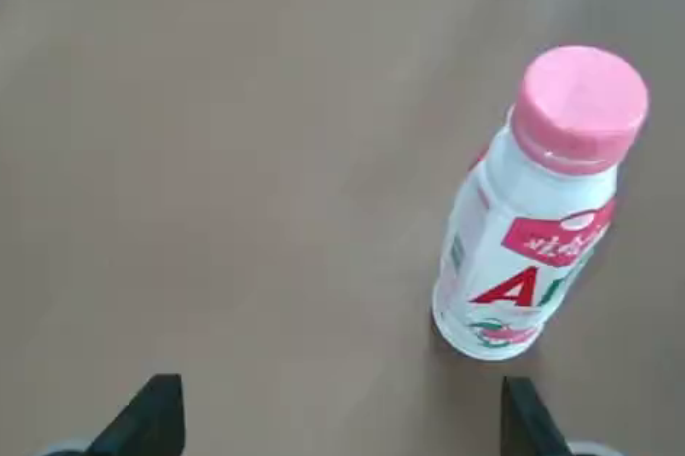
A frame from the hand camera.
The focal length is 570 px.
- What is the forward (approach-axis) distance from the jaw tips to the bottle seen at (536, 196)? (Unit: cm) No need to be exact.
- 5 centimetres
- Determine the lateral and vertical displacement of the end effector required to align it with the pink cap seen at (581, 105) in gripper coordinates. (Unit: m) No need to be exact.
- right by 0.07 metres, up by 0.08 metres
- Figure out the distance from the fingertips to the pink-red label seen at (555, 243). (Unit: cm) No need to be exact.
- 10 centimetres
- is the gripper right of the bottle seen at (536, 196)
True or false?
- false
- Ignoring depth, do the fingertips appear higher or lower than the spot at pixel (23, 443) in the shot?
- higher
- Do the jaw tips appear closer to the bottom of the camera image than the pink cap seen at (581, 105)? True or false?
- true
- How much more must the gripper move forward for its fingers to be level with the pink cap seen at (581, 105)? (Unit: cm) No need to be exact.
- 3 centimetres
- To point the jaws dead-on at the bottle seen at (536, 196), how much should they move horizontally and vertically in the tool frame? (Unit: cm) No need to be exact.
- right by 6 centimetres, up by 5 centimetres
